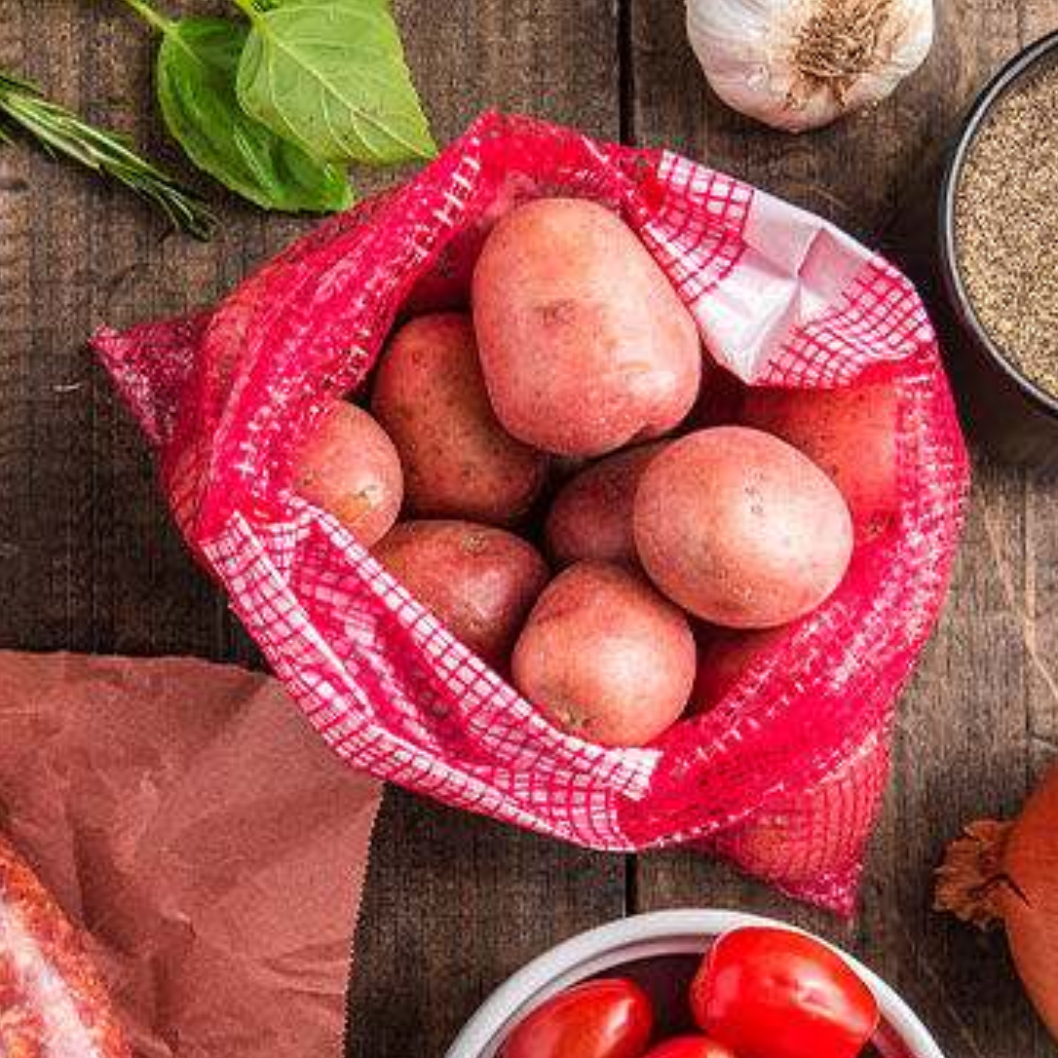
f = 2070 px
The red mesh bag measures 7.3 inches across.
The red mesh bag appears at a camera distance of 17.3 inches.
